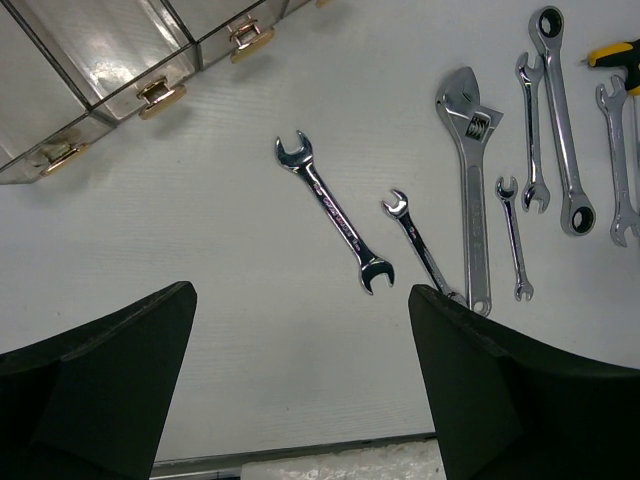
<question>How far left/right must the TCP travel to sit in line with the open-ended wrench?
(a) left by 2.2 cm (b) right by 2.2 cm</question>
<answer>b</answer>
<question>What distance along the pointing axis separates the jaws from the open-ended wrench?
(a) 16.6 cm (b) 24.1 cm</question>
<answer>a</answer>
